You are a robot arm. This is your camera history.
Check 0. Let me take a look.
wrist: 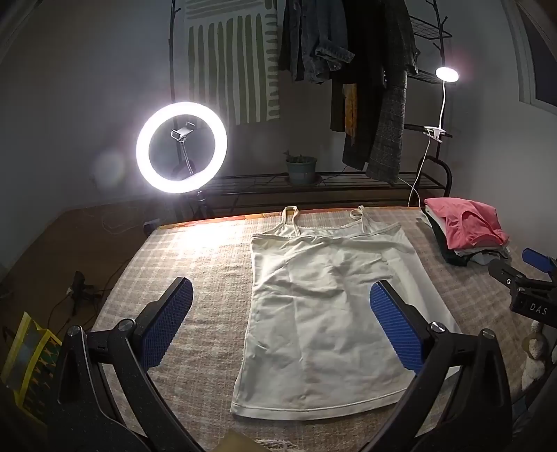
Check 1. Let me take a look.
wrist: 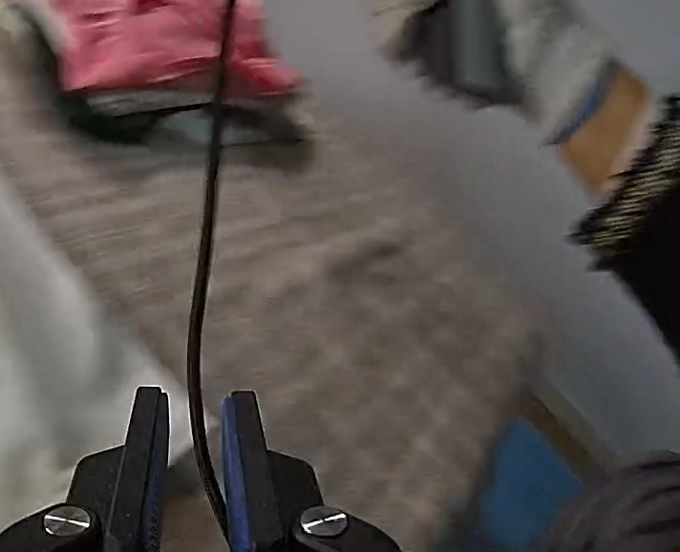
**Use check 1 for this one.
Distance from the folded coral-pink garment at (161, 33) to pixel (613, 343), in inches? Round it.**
about 45 inches

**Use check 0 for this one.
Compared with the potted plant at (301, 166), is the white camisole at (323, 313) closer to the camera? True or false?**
true

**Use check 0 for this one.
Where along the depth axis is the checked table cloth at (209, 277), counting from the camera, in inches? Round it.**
about 16 inches

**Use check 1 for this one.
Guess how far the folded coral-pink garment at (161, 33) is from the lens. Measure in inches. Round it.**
about 16 inches

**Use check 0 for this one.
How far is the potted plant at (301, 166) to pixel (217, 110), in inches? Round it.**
about 18 inches

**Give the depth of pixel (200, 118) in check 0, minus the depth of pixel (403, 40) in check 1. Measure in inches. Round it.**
9 inches

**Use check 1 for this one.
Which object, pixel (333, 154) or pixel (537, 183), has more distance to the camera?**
pixel (537, 183)

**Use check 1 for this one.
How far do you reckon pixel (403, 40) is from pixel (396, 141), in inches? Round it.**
about 41 inches

